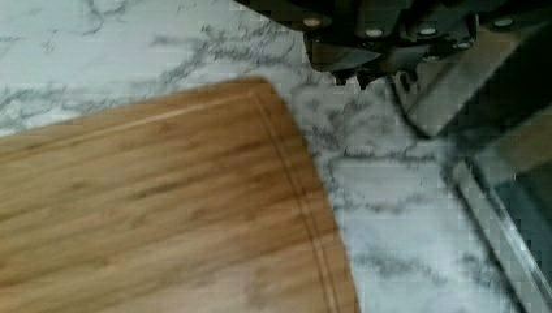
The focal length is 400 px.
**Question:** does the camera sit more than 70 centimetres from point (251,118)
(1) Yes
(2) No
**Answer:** (2)

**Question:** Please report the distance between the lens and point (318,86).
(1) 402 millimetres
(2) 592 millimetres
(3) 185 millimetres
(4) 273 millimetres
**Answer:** (1)

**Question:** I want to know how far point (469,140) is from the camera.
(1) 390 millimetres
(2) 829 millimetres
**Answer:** (1)

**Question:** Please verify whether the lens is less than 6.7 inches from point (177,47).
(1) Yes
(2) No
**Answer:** (2)

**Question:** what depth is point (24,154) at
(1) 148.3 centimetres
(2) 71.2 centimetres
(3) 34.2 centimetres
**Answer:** (3)

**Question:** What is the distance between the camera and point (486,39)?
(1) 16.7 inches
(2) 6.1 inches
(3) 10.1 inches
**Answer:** (3)

